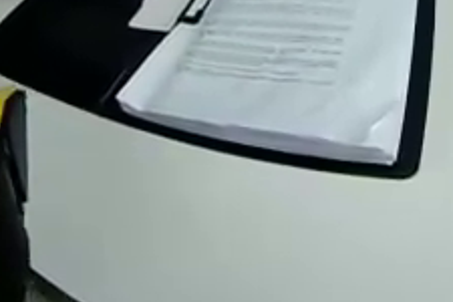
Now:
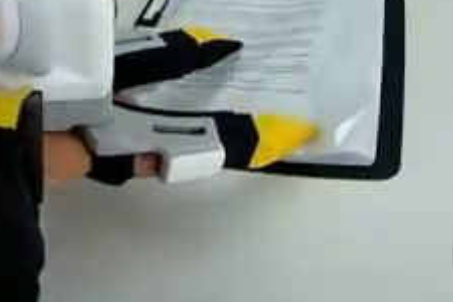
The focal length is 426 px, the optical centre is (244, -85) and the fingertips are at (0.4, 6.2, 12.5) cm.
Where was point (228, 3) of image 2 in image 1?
[267, 3]
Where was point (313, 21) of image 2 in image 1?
[346, 22]
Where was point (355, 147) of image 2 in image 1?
[378, 145]
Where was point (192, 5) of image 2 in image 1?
[233, 4]
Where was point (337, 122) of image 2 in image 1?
[363, 119]
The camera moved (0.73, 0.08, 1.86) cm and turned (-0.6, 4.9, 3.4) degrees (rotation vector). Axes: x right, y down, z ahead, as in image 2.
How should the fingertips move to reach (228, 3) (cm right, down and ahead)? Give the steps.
Same point in image 1: (267, 3)
Lens distortion: small
Without the rotation = (267, 3) rotated by (0.6, -4.9, -3.4) degrees = (236, -2)
Parallax in x = 236 - 228 = 8 px, too small to triangulate
Depth by eye ≈ 36.2 cm
Right of the camera = (x - centre x) · depth / focal length = (228 - 244) · 36.2 / 426 = -1.4 cm
Down from the camera = (y - centre y) · depth / focal length = (3 - (-85)) · 36.2 / 426 = 7.5 cm
From the fingertips = (right, down, depth) - fingertips = (-1.4, 7.5, 36.2) - (0.4, 6.2, 12.5) = (-1.8, 1.3, 23.7) cm
Between the fingers? no
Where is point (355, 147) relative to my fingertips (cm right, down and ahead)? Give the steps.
Same point in image 1: (378, 145)
Lens distortion: too large to triangulate
Depth by eye ≈ 21.1 cm
Right of the camera ≈ 6.3 cm
Down from the camera ≈ 13.3 cm
From the fingertips = (right, down, depth) - fingertips = (6.3, 13.3, 21.1) - (0.4, 6.2, 12.5) = (5.9, 7.1, 8.6) cm
Between the fingers? no
